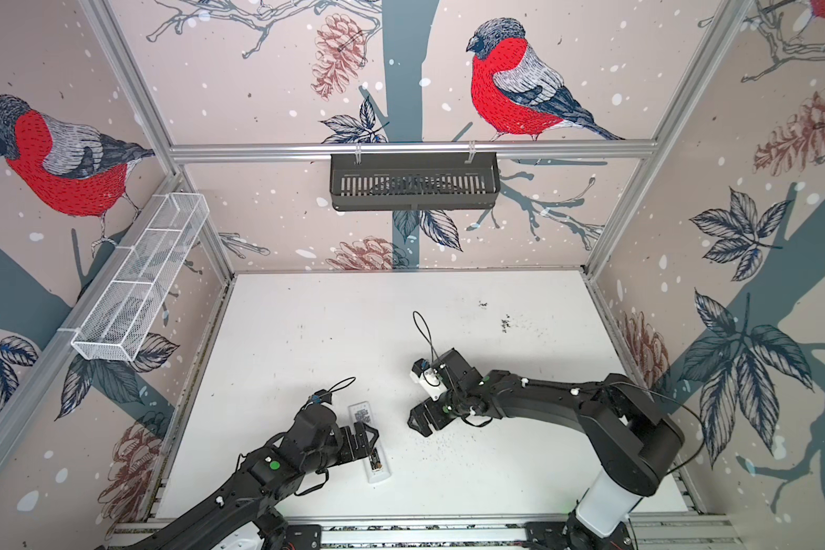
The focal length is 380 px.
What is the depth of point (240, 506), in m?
0.53
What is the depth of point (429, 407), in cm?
80.9
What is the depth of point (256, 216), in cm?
113.8
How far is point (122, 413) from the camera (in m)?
0.82
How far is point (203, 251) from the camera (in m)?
1.18
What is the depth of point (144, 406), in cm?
88.9
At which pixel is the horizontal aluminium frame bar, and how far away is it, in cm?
(615, 151), 95.9 cm
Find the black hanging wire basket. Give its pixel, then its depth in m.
(357, 181), 0.979 m
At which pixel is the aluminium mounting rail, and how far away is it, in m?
(698, 543), 0.750 m
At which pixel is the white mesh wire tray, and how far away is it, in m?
(115, 327), 0.722 m
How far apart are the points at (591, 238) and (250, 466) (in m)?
1.14
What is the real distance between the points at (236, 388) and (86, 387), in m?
0.33
